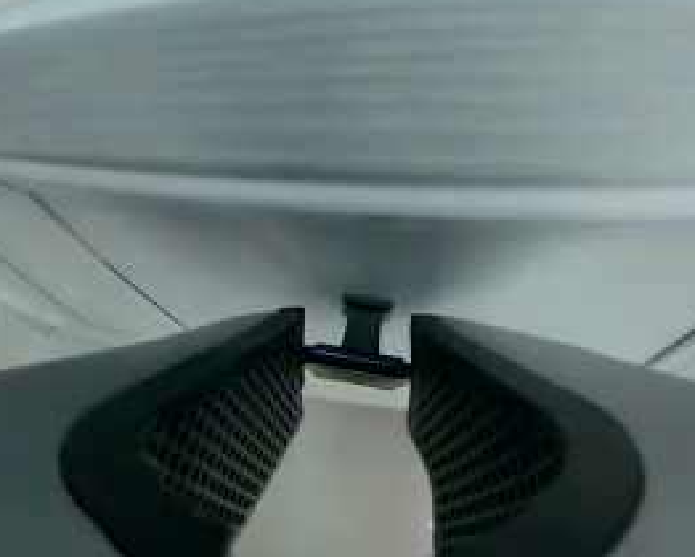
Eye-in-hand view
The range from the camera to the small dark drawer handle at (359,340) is 4.8 inches.
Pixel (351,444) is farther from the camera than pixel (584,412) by 19.6 inches.
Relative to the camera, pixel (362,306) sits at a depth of 4.8 inches.
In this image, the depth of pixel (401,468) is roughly 21.5 inches.
